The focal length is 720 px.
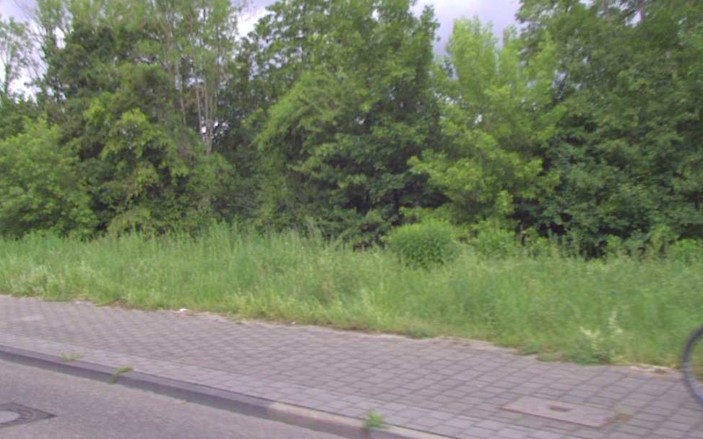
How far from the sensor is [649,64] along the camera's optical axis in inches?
918

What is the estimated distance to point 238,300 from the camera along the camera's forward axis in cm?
1033

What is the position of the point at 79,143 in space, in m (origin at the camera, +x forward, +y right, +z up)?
(36.01, -14.05, 3.83)

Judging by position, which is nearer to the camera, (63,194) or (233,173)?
(63,194)

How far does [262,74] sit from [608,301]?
3615cm

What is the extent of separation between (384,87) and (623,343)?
17584mm

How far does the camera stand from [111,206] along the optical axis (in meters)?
36.7

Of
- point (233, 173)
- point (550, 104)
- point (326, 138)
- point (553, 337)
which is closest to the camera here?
point (553, 337)

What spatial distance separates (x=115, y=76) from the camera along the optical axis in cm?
3726

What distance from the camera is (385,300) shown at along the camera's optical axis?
9.79 m

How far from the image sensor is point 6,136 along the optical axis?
37.7 meters

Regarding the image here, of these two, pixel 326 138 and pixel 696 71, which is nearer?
pixel 696 71

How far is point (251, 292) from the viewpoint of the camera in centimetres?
1089

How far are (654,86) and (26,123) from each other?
90.6ft

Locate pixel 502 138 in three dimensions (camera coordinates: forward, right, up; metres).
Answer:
(23.04, 4.66, 2.46)

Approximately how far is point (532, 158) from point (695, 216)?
15.6 ft

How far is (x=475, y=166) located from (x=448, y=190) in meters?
2.54

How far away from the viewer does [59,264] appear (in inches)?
542

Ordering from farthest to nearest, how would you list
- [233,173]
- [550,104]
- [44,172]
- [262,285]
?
[233,173]
[44,172]
[550,104]
[262,285]

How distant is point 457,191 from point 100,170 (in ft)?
62.5

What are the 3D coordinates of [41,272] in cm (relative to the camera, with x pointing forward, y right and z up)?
(1353, -603, -101)

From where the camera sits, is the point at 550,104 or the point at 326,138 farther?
the point at 326,138

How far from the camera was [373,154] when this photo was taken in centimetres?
2479
